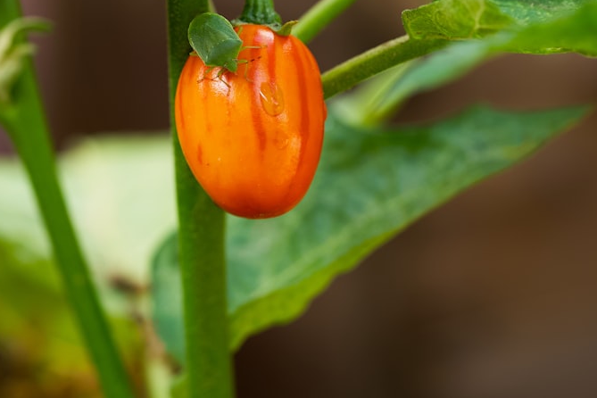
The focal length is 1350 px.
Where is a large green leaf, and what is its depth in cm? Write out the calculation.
Location: (350, 211)
Endpoints: (157, 326), (582, 111)
Size in the image = √((582 − 157)² + (326 − 111)²) = 476 px
Physical size ≈ 14.4 cm
Distance = focal length × physical size / size in the image = 1350 × 14.4 / 476 = 40.8 cm
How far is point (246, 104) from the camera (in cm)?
28.9
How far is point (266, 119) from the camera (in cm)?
28.8
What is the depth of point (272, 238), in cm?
42.0
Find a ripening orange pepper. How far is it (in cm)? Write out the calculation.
Location: (253, 124)
Endpoints: (246, 217), (261, 26)
Size in the image = √((261 − 246)² + (217 − 26)²) = 192 px
Physical size ≈ 4.1 cm
Distance = focal length × physical size / size in the image = 1350 × 4.1 / 192 = 28.8 cm
